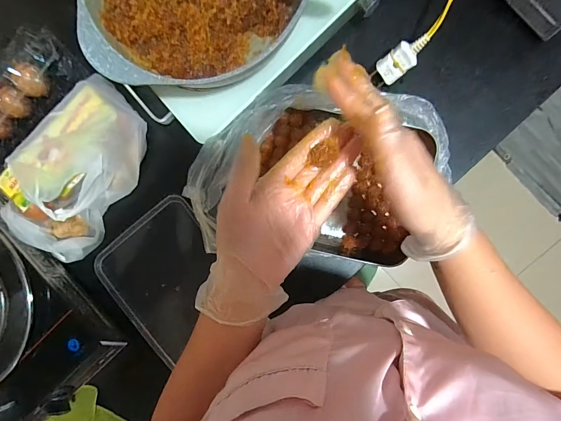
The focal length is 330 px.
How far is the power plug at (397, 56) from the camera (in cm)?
45.2
